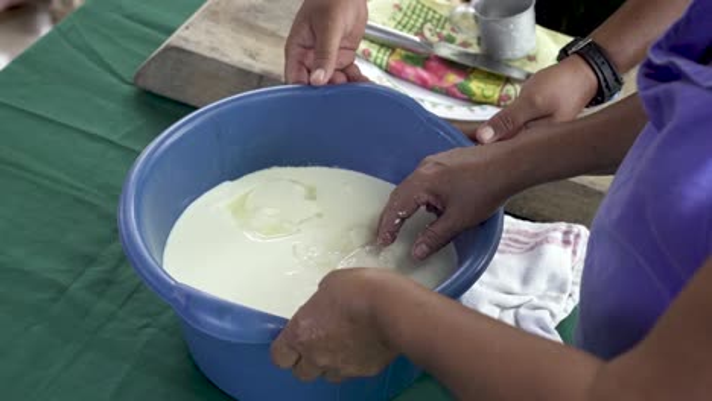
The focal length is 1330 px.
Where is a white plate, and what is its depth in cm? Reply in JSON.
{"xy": [429, 97], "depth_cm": 159.0}
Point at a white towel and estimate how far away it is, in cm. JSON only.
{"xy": [533, 277], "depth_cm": 138.2}
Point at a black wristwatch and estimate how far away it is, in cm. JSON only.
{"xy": [597, 66], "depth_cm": 139.3}
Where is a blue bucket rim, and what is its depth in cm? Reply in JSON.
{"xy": [263, 318], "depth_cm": 113.5}
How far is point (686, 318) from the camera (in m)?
0.89
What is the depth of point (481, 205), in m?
1.25
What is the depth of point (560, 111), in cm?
137.3
